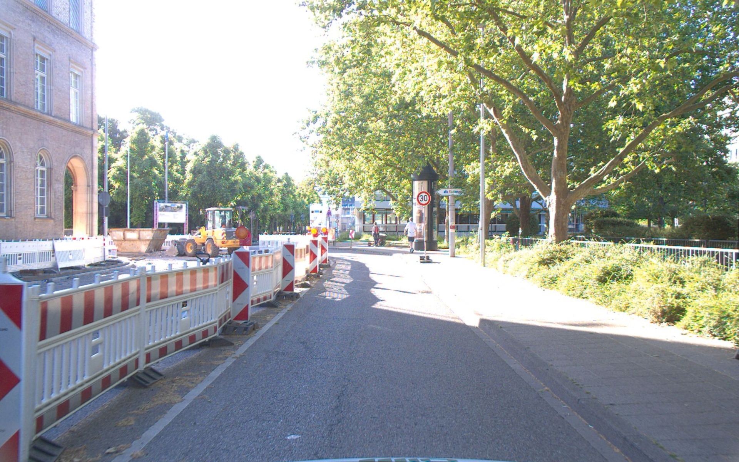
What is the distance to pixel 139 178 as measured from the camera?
57.1m

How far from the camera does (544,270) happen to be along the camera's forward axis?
625 inches

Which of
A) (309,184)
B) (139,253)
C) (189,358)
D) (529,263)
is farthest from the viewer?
(309,184)

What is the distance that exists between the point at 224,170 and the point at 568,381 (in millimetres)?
51977

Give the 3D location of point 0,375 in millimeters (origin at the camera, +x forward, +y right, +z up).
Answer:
(3369, -2034, -765)

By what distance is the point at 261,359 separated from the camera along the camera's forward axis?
290 inches

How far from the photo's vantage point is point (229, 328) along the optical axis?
9178mm

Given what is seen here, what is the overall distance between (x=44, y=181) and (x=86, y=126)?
14.2 ft

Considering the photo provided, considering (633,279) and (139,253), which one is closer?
(633,279)

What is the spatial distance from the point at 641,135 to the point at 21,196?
22.6 m

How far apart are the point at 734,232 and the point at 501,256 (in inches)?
314

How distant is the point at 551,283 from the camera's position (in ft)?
48.8

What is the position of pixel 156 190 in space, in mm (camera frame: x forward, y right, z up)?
(57256, -20203, 3226)

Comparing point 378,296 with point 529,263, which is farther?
point 529,263

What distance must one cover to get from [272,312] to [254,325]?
2144mm

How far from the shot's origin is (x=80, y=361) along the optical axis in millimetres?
4771

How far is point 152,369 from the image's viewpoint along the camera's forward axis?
6.37 m

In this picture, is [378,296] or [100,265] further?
[100,265]

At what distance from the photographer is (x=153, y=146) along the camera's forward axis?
188 ft

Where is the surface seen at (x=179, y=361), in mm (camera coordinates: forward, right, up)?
(7225, -2284, -1484)

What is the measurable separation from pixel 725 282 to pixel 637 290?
1.87 m

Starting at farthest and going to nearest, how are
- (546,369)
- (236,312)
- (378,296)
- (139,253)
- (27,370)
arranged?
(139,253) → (378,296) → (236,312) → (546,369) → (27,370)

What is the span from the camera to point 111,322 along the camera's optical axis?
212 inches
